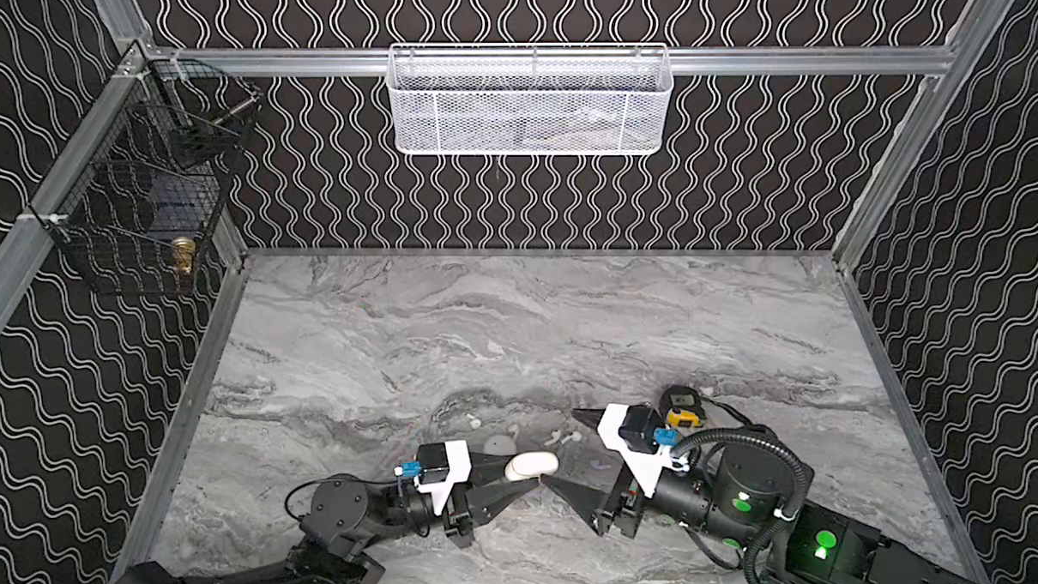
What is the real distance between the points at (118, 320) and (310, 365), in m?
0.286
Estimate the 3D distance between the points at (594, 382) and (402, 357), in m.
0.324
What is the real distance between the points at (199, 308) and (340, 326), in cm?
26.2
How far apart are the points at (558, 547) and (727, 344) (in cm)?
46.7
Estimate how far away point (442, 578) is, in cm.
85.7
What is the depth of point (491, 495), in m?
0.656
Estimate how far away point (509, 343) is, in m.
1.097
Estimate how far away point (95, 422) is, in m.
0.860
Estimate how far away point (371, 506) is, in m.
0.614
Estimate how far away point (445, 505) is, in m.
0.643
